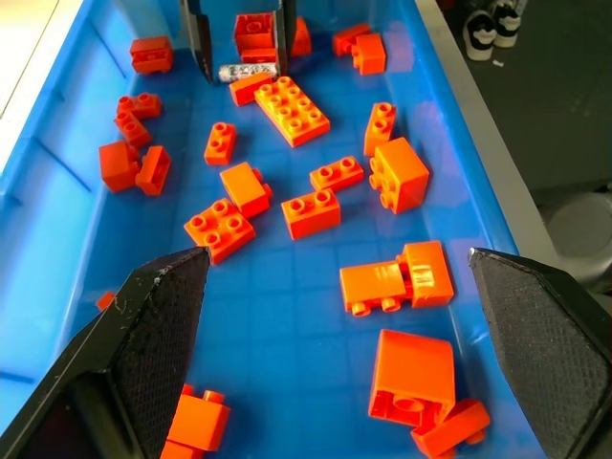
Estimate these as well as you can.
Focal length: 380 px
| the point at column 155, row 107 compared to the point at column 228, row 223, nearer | The point at column 228, row 223 |
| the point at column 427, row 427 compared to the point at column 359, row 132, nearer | The point at column 427, row 427 |
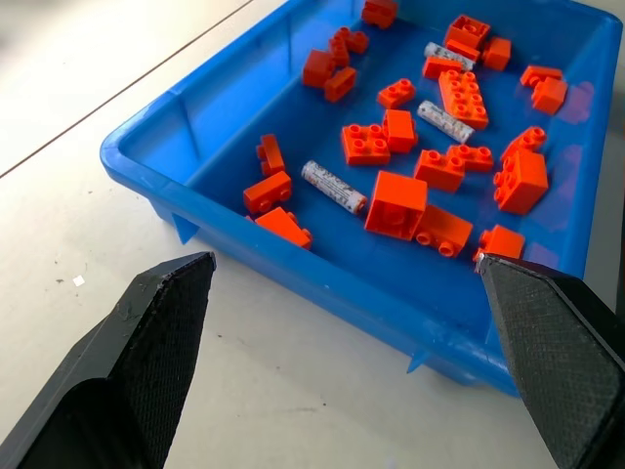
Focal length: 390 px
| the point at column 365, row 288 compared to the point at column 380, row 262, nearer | The point at column 365, row 288 |
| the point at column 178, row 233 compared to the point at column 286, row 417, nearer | The point at column 286, row 417 |
